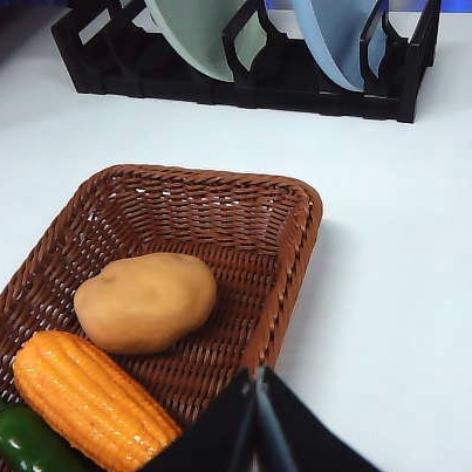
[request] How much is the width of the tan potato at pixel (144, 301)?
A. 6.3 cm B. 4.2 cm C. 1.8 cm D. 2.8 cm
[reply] A.
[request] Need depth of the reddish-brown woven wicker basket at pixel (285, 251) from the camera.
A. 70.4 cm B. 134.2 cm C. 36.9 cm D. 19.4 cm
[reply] C.
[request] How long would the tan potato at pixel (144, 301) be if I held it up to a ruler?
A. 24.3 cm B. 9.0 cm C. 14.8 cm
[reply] B.
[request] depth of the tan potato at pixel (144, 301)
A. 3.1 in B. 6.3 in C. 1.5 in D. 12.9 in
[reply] D.
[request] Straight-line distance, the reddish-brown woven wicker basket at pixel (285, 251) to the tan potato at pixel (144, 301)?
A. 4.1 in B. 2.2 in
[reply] A.
